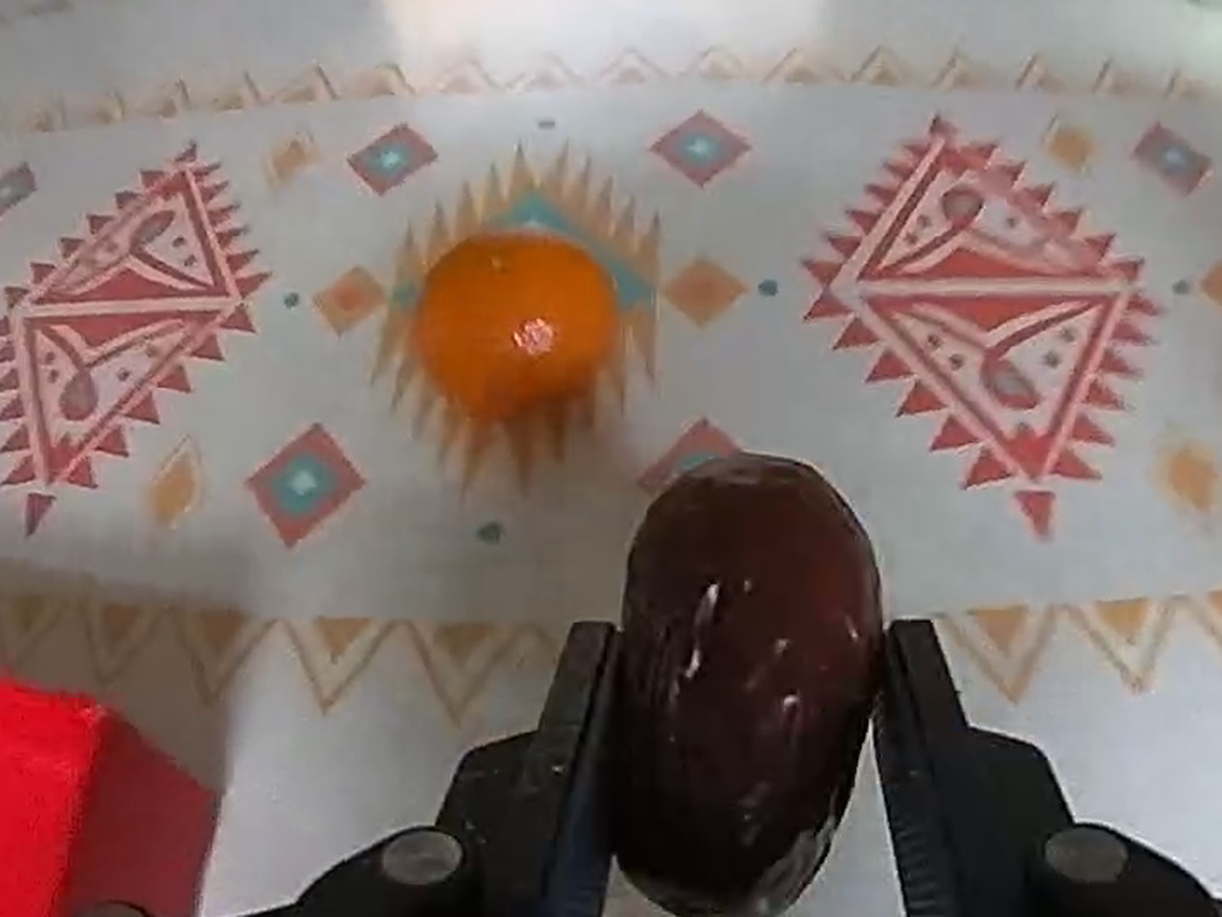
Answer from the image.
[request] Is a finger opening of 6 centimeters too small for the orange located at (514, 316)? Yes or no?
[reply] No
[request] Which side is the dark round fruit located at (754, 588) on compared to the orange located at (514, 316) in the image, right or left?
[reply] Right
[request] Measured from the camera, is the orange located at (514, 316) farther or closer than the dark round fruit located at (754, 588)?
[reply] Farther
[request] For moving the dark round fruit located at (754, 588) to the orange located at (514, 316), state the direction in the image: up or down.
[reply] Up
